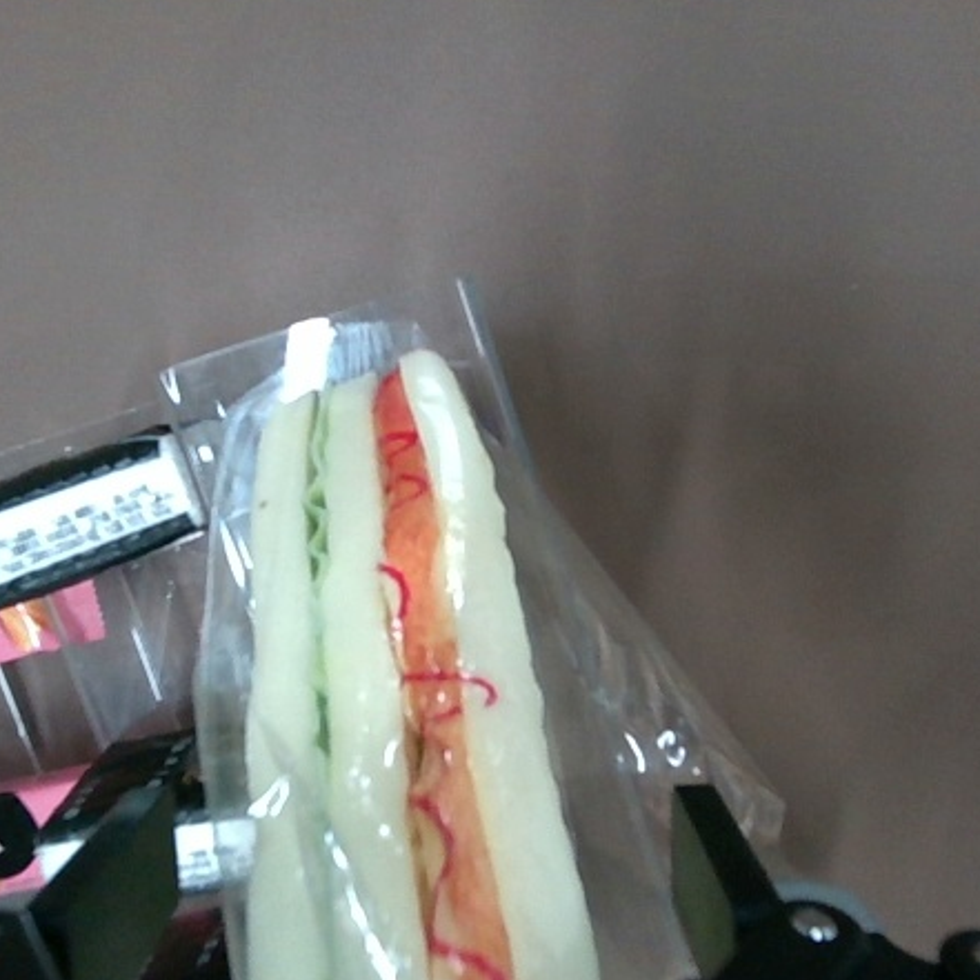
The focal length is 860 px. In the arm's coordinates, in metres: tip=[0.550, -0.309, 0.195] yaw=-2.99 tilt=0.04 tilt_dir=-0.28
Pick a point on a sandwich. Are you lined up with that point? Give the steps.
Sandwich: at (410, 723)
Going straight down, the gripper lands at: (431, 795)
Gap right in the picture ≈ -0.002 m
Gap up in the picture ≈ 0.019 m
Picture right, in the arm's axes = (cos(yaw), sin(yaw)) = (cos(-2.99), sin(-2.99)) = (-0.989, -0.151)
Picture up, in the arm's axes = (-sin(yaw), cos(yaw)) = (0.151, -0.989)
Move = gap right · picture right + gap up · picture up = -0.002 · (-0.989, -0.151) + 0.019 · (0.151, -0.989) = (0.005, -0.018) m
Goal = tip + move = (0.550, -0.309) + (0.005, -0.018) = (0.555, -0.327) m
Length of the move = √(0.005² + (-0.018)²) = 0.019 m
Lined up (within 0.02 m)? 0.019 < 0.02, so yes
